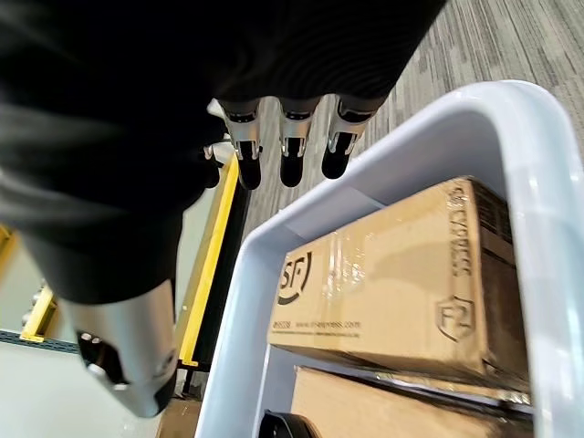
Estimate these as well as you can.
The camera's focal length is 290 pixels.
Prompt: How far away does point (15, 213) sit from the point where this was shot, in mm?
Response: Approximately 52 millimeters

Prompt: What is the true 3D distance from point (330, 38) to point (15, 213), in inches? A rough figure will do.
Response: Approximately 3 inches

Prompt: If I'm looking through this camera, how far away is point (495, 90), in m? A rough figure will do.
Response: Approximately 0.19 meters

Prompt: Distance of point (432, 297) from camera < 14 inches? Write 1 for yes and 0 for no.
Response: 1

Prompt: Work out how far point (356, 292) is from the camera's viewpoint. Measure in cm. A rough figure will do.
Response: Approximately 30 centimeters

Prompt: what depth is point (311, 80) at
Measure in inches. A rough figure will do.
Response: Approximately 3 inches

